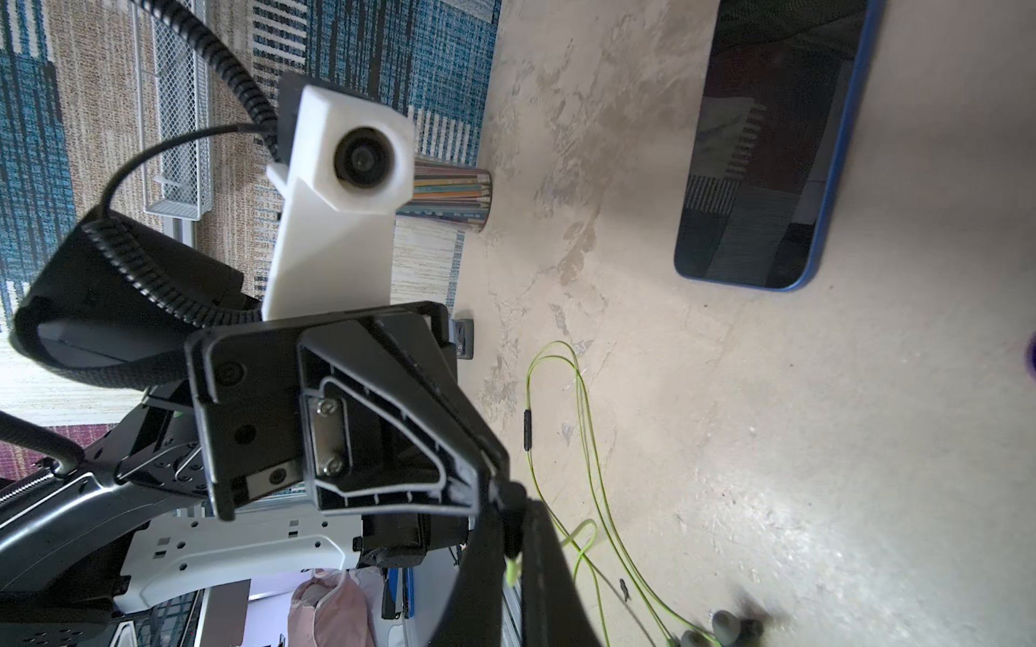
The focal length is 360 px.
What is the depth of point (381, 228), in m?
0.143
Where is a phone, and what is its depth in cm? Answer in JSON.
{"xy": [793, 50], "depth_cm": 16.6}
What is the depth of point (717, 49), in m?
0.199
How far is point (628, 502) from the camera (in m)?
0.250
